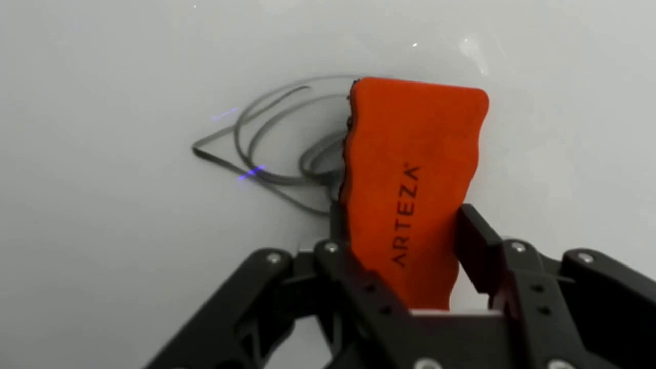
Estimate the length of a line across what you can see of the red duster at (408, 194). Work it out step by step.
Real span ~ 5.1 cm
Endpoints: (343, 187), (463, 200)
Span in the image = sqrt((463 - 343)**2 + (200 - 187)**2) = 121 px
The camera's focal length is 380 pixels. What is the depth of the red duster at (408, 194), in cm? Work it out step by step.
Distance = focal length * real span / span in the image = 380 * 5.1 / 121 = 16.0 cm
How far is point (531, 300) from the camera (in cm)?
9.2
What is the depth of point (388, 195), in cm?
15.6
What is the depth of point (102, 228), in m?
0.226
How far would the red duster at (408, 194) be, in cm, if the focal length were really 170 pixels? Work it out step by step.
Distance = focal length * real span / span in the image = 170 * 5.1 / 121 = 7.2 cm
